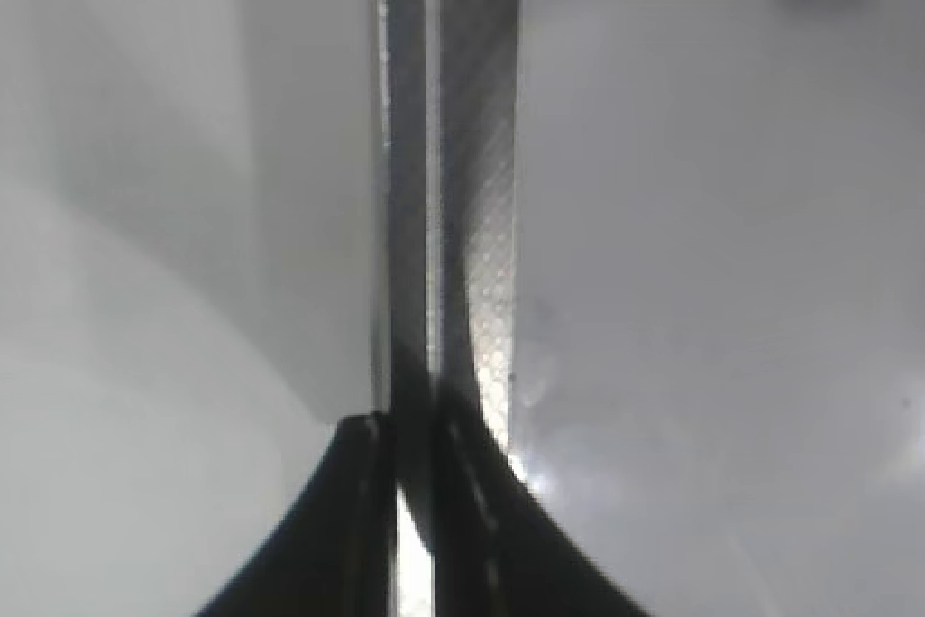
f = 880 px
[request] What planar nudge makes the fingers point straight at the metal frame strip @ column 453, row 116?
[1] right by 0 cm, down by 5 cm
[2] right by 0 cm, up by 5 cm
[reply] 2
